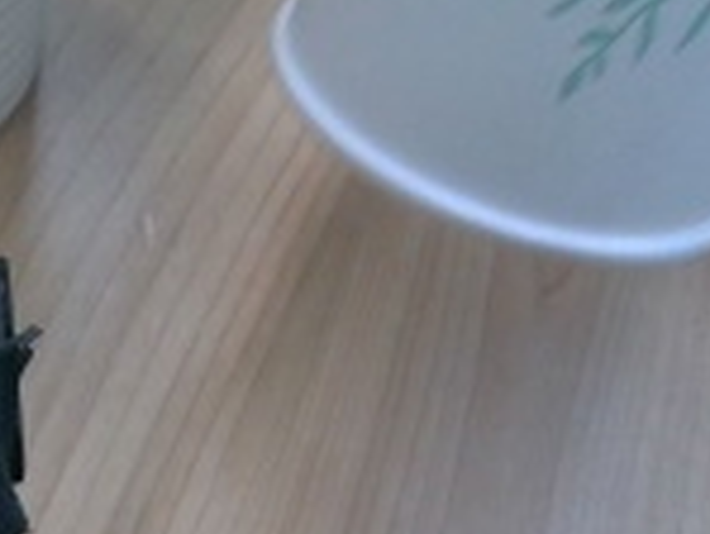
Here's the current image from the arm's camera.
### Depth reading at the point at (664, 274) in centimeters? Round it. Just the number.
23

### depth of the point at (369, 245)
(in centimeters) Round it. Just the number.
21

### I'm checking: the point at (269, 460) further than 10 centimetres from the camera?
Yes.

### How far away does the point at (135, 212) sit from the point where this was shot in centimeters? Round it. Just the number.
20

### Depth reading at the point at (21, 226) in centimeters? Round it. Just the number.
19

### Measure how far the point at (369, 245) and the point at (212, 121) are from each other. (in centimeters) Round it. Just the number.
4

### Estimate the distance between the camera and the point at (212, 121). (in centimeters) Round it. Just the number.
21

